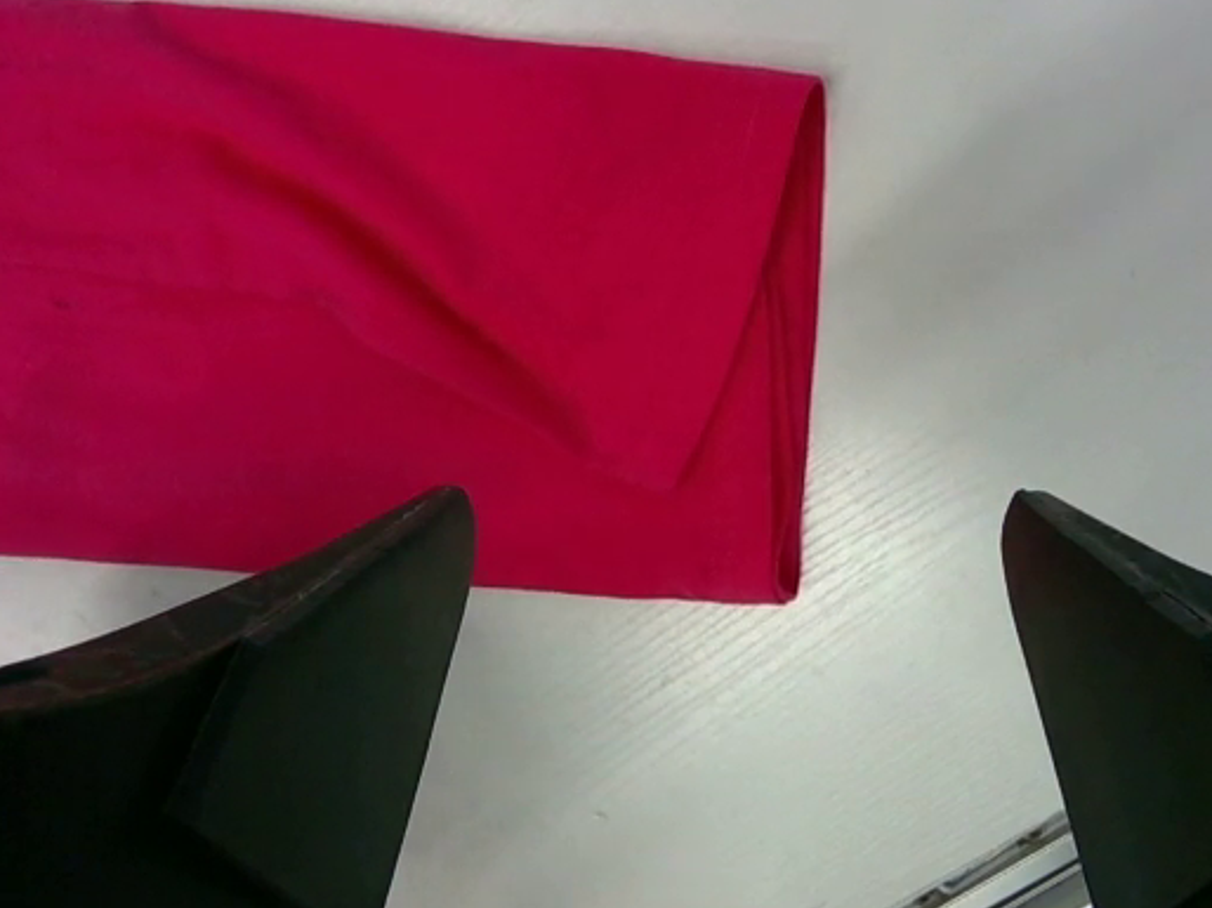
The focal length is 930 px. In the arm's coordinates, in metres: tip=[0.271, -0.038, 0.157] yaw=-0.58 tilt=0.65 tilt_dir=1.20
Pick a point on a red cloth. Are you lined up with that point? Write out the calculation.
Red cloth: at (321, 270)
Where the gripper would land if it went straight down: (801, 328)
Gap right in the image ≈ -0.162 m
Gap up in the image ≈ 0.016 m
Image right, in the arm's axes = (cos(yaw), sin(yaw)) = (cos(-0.58), sin(-0.58)) = (0.836, -0.548)
Image up, in the arm's axes = (-sin(yaw), cos(yaw)) = (0.548, 0.836)
Move = gap right × image right + gap up × image up = -0.162 × (0.836, -0.548) + 0.016 × (0.548, 0.836) = (-0.127, 0.102) m
Target = tip + move = (0.271, -0.038) + (-0.127, 0.102) = (0.144, 0.064) m
Distance to move = √((-0.127)² + 0.102²) = 0.163 m
Lined up (within 0.02 m)? 0.163 ≥ 0.02, so no
